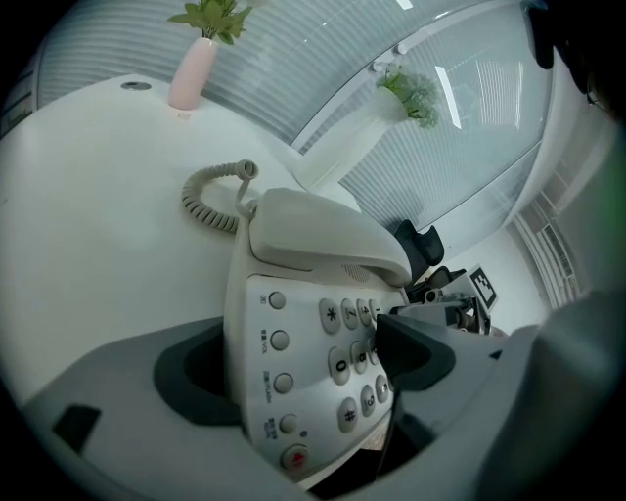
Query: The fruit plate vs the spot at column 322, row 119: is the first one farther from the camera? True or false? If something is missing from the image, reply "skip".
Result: skip
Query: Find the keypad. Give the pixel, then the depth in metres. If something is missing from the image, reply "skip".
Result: column 342, row 338, 0.099m
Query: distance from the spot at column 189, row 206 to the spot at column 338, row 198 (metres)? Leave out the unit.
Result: 0.365
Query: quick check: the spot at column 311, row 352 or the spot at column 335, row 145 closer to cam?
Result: spot at column 311, row 352
